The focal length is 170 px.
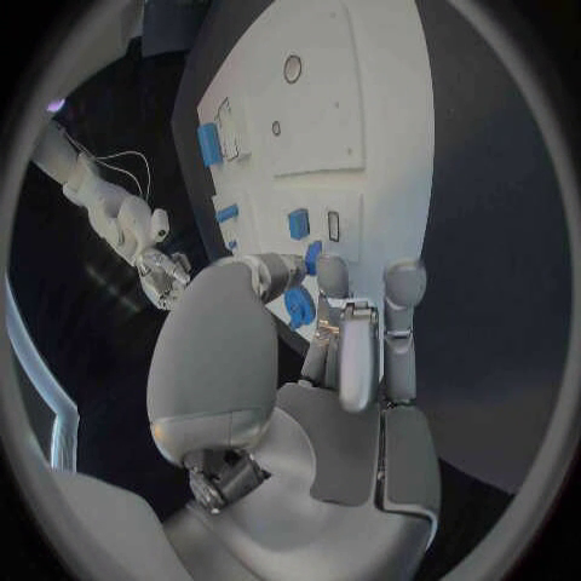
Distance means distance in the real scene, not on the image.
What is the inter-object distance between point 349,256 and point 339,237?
1.7 centimetres

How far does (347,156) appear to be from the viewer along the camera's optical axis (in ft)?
0.357

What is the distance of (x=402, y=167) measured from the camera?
0.291 ft

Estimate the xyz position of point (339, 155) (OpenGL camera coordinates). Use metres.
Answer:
(0.038, 0.088, -0.113)

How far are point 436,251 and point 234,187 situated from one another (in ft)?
0.958

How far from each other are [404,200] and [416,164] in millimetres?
24

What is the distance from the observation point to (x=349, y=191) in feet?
0.407

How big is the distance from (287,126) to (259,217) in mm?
123

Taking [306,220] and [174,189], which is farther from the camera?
[174,189]

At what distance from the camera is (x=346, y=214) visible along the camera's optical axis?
0.134 meters

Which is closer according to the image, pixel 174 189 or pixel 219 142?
pixel 219 142

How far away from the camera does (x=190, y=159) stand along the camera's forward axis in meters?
0.377

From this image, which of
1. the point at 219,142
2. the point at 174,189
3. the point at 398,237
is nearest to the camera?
the point at 398,237

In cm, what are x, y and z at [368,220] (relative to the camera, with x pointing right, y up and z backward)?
(6.5, 4.8, -12.6)

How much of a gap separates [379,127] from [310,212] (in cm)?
9.2

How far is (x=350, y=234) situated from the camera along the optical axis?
0.140m

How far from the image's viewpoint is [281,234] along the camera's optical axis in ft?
0.710

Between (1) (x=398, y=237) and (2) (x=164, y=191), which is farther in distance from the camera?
(2) (x=164, y=191)

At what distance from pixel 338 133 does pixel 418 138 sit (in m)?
0.061

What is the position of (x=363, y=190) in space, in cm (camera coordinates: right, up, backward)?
(5.9, 6.6, -11.8)

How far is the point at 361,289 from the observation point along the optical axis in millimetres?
163

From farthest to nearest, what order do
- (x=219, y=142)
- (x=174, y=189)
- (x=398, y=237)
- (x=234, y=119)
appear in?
1. (x=174, y=189)
2. (x=219, y=142)
3. (x=234, y=119)
4. (x=398, y=237)

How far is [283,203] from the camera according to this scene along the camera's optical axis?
0.188m
